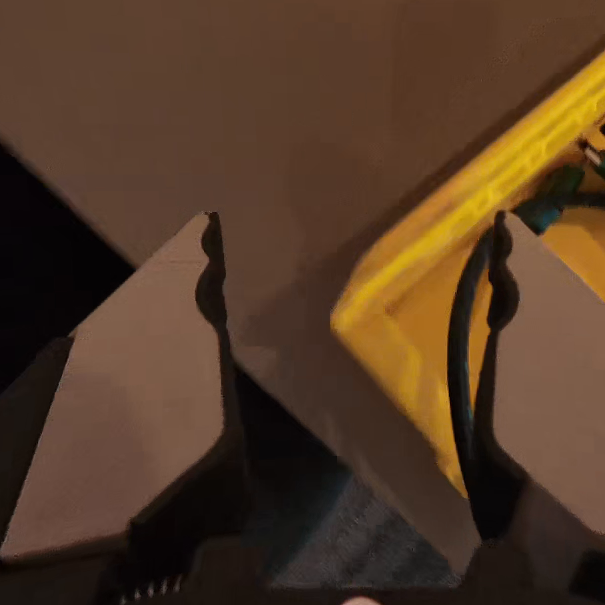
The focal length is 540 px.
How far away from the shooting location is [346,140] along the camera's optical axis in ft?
0.79

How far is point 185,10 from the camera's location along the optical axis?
0.25 meters

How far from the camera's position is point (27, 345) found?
1.233 ft

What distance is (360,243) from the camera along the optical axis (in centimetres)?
23.6

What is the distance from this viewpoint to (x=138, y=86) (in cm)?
24.8

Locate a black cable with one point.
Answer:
(464,351)

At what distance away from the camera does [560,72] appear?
0.24m

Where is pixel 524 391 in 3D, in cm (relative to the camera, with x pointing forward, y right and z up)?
(7.9, 3.4, -1.3)

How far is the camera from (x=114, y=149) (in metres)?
0.24

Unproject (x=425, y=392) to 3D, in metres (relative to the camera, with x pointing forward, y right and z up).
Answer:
(0.194, 0.046, -0.031)

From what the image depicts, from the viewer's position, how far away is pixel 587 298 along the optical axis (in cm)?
9.5
